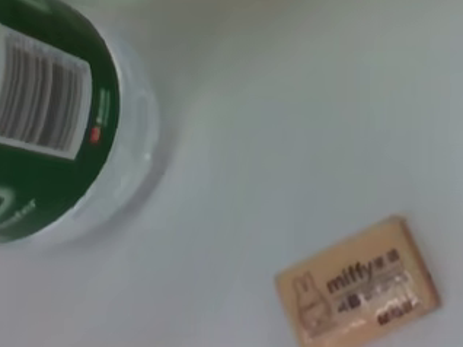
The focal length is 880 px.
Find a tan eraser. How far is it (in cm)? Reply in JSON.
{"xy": [355, 309], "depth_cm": 19.2}
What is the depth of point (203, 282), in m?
0.21
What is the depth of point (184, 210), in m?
0.22
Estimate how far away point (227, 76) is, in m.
0.22
